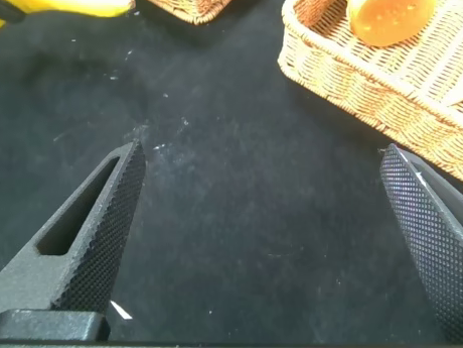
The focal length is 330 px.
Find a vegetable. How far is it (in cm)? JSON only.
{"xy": [392, 9], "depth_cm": 29.6}
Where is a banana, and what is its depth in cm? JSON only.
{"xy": [96, 0], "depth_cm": 28.1}
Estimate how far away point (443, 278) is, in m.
0.087
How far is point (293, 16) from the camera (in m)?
0.281
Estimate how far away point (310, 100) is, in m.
0.331
